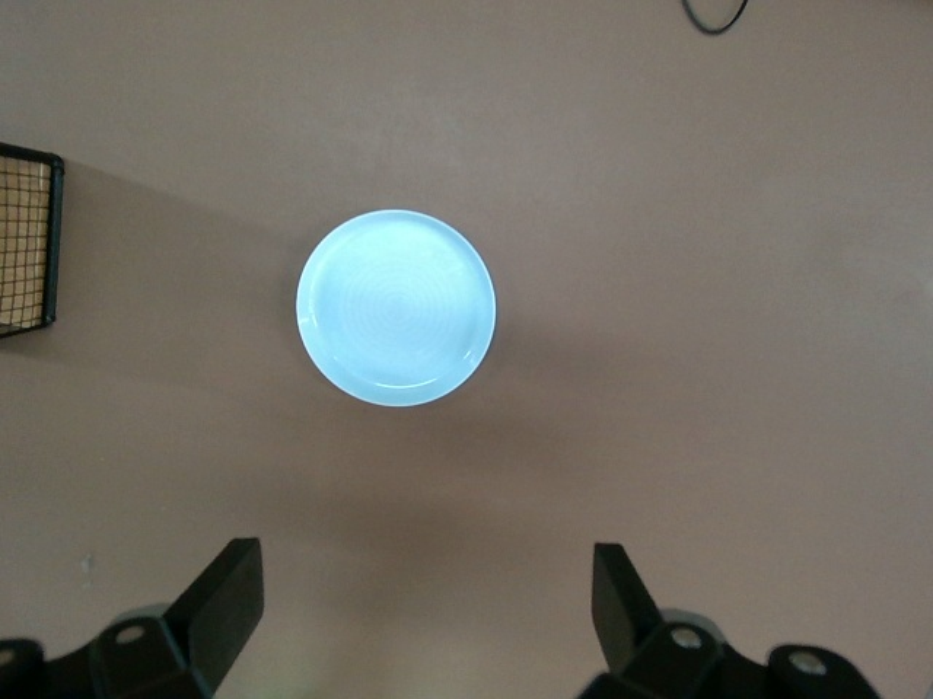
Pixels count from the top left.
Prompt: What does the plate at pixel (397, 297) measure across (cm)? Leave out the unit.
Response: 18.6

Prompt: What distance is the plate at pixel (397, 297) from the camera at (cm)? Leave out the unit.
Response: 53.9

